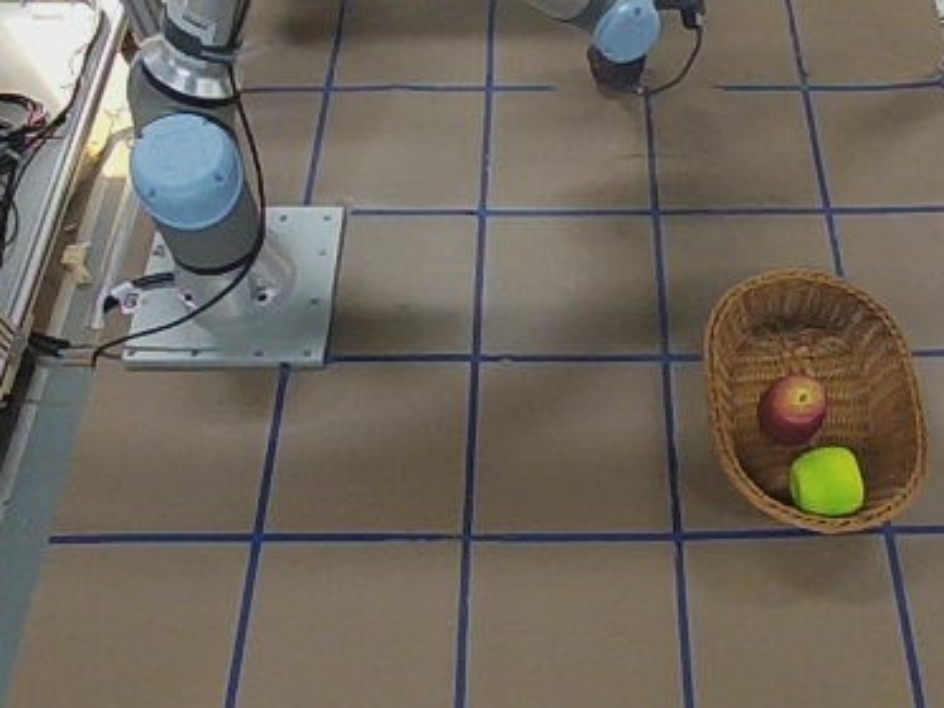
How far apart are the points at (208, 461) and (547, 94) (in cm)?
73.5
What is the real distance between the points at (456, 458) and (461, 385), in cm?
10.0
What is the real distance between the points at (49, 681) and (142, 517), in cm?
19.5
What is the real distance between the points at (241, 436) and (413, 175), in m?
0.458
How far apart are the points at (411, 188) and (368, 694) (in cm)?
70.4
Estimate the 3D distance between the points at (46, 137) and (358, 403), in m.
1.642
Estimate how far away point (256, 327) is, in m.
1.190
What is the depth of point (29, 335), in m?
2.032
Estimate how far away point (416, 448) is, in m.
1.121
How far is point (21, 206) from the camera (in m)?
2.164
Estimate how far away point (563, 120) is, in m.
1.394
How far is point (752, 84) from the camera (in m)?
1.431
